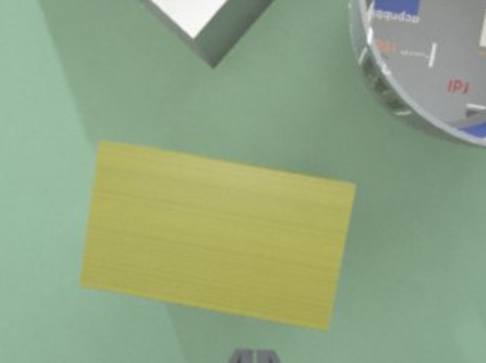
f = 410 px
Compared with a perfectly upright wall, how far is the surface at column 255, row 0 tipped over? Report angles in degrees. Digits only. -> 0
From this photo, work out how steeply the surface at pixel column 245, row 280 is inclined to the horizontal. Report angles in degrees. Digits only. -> 0
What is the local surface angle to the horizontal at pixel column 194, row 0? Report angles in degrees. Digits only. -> 0
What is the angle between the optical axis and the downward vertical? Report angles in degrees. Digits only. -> 5
